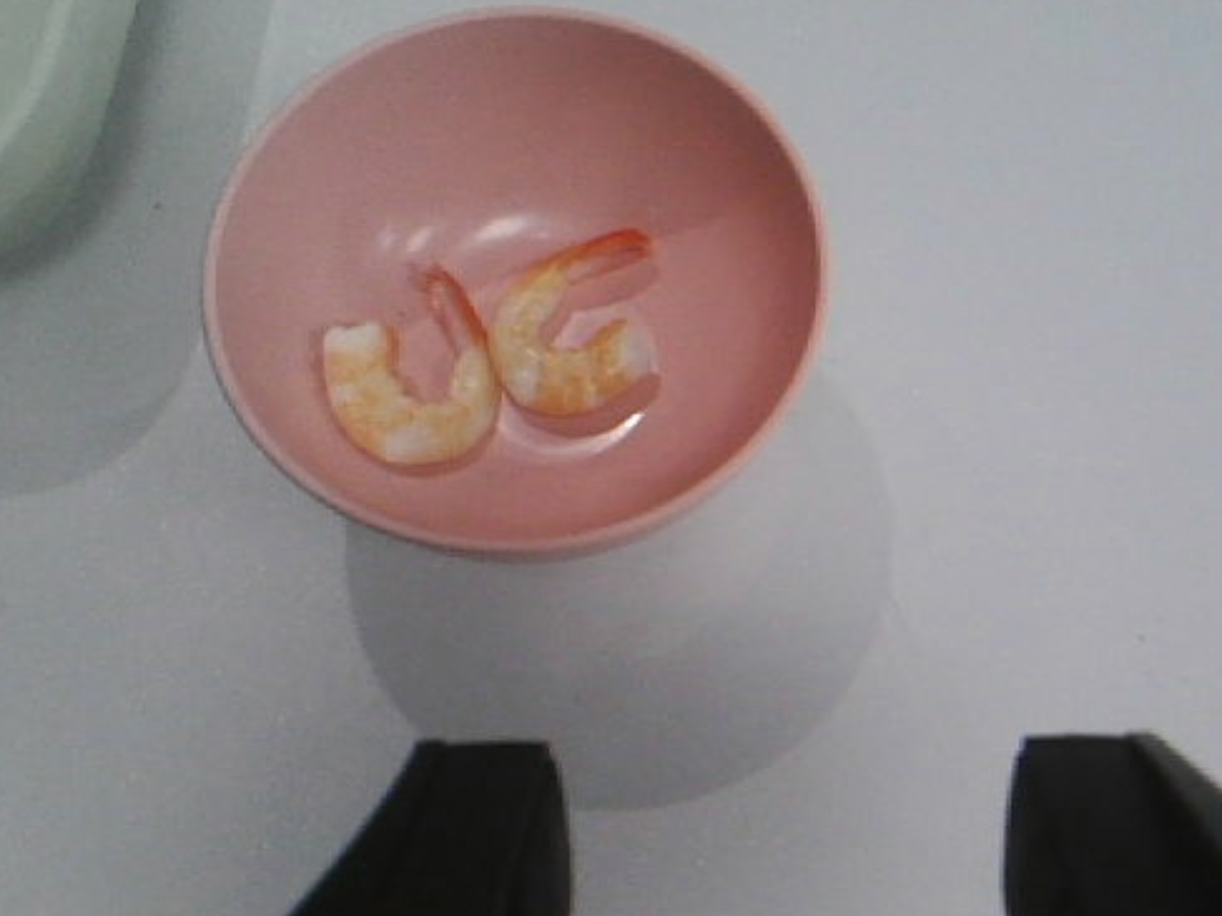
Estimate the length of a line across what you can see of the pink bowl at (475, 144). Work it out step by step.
Physical span ≈ 13.2 cm
Edge pixels: (207, 282), (821, 282)
Span in the image = 821 − 207 = 614 px
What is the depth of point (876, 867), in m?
0.292
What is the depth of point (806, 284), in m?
0.279
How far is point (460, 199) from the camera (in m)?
0.316
